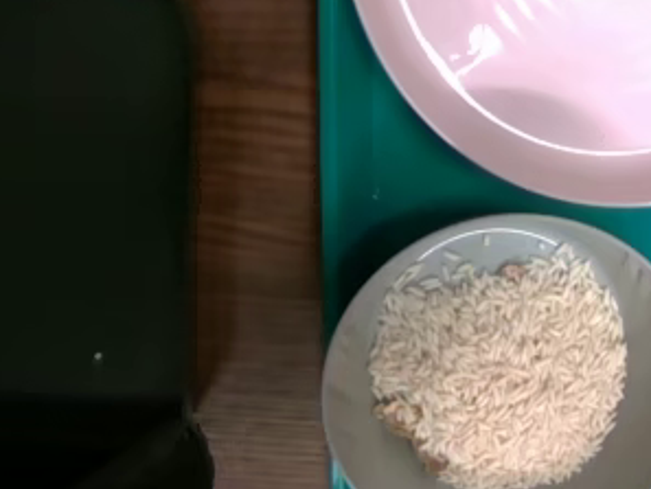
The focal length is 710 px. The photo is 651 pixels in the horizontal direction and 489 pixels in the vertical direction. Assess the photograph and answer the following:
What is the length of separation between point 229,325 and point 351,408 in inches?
2.27

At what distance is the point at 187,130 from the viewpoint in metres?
0.253

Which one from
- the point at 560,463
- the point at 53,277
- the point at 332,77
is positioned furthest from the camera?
the point at 53,277

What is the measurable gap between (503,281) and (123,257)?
134mm

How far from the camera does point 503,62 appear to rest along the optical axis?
23.0 cm

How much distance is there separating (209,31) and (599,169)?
139 mm

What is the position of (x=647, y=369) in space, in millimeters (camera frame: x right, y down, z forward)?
(113, 45, 238)

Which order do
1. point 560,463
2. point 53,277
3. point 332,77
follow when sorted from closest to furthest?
point 332,77 < point 560,463 < point 53,277

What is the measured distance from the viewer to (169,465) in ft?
0.288

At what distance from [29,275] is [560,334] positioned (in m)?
0.188

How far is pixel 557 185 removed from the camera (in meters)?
0.227

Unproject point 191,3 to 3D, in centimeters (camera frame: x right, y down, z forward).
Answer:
(-4.3, -8.0, 24.2)

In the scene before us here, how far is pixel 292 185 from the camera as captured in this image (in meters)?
0.257

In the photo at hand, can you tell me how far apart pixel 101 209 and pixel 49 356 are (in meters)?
0.060

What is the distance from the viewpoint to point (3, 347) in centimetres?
28.1

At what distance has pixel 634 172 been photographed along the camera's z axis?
230mm

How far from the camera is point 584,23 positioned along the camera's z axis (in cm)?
22.4

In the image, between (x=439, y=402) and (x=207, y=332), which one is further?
(x=207, y=332)

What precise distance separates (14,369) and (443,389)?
15.6 centimetres

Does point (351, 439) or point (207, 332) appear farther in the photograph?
point (207, 332)

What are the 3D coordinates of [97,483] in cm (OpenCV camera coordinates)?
(-2.3, 2.4, 8.0)

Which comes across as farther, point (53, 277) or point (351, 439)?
point (53, 277)

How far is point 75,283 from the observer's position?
10.70 inches
